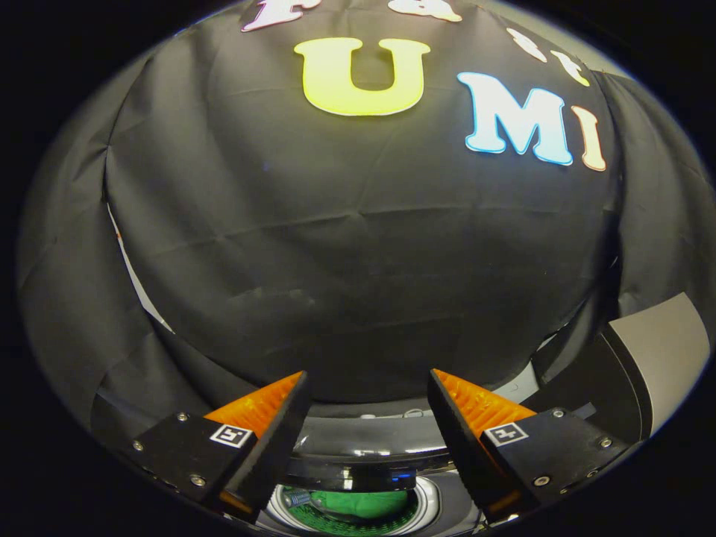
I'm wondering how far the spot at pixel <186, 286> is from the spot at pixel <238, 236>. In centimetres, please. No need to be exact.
Straight line: 19 cm.
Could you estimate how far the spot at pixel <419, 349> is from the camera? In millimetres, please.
734 mm from the camera.
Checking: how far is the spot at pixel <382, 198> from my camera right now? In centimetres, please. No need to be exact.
Maybe 53 cm.
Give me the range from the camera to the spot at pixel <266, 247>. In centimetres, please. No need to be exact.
It's 53 cm away.
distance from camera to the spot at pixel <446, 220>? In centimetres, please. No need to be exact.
About 56 cm.
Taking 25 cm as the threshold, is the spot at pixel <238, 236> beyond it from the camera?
yes
